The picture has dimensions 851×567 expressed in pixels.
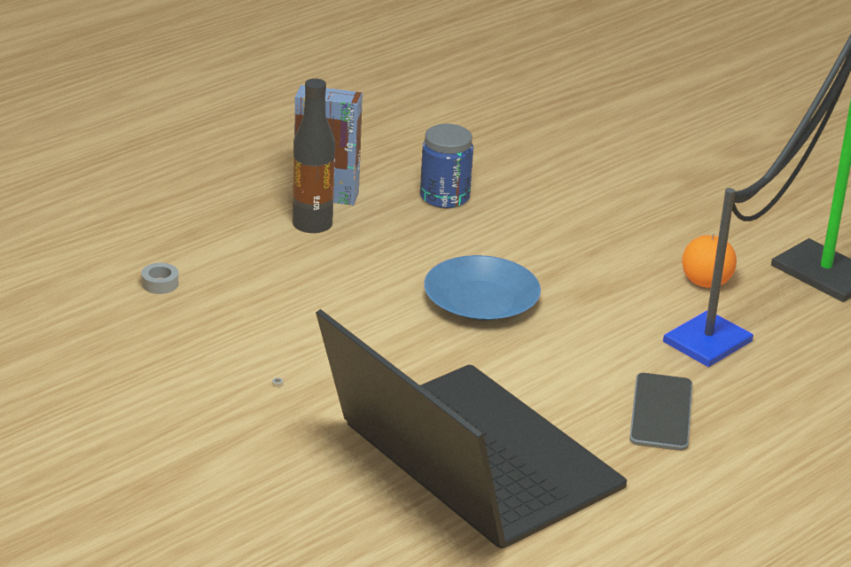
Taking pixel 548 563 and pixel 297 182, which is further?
pixel 297 182

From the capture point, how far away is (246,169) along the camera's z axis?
124.00 inches

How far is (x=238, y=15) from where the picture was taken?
3605mm

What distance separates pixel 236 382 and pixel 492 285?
42.5cm

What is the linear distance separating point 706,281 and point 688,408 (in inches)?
11.48

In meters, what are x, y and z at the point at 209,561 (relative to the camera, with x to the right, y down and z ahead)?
(-0.250, 0.322, 2.379)

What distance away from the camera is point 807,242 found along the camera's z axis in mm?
3019

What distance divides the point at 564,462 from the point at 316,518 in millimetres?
323

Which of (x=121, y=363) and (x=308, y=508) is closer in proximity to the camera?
(x=308, y=508)

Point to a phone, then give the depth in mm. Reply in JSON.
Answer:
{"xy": [661, 411], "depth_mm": 2656}

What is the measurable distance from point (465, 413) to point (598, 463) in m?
0.190

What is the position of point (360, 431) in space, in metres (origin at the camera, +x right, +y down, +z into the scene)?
(-0.082, 0.186, 2.586)

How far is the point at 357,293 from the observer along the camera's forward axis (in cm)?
287.2

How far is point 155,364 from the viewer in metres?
2.704

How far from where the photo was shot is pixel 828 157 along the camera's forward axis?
128.84 inches

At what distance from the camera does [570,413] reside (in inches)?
104.63

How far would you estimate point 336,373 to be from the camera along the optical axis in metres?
2.542

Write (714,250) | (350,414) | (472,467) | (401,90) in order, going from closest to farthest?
(472,467)
(350,414)
(714,250)
(401,90)
